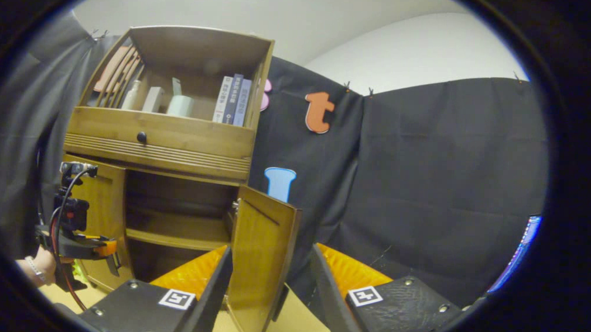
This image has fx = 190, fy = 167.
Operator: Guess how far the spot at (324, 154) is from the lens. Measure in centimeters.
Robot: 103.4 centimeters.
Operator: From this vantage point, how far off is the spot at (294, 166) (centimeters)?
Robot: Maybe 94.0 centimeters.
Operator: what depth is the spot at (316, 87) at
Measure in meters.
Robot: Estimated at 1.095 meters.
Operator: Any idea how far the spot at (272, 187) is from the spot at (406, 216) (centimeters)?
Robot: About 67.1 centimeters.
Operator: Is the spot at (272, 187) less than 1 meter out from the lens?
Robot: yes
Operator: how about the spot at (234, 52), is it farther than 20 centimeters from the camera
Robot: yes
